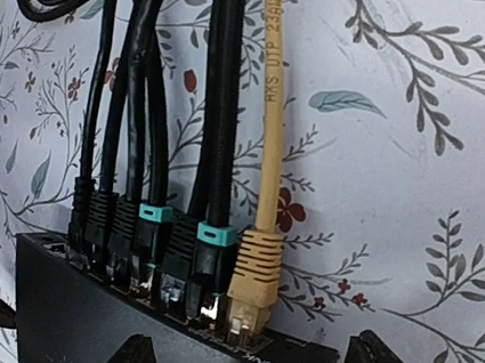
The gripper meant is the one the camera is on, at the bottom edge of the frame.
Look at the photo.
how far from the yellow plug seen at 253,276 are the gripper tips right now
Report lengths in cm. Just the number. 2.3
